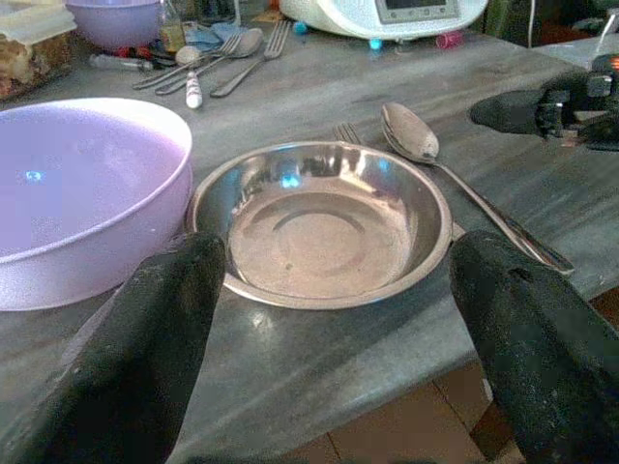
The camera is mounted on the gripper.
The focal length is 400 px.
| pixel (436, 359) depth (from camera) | 18.1 cm |
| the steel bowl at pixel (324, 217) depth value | 24.9 cm |
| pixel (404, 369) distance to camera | 17.7 cm |
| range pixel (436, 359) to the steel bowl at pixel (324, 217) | 10.8 cm |
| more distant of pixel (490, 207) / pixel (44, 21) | pixel (44, 21) |
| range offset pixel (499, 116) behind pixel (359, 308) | 9.8 cm |
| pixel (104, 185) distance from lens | 23.5 cm |
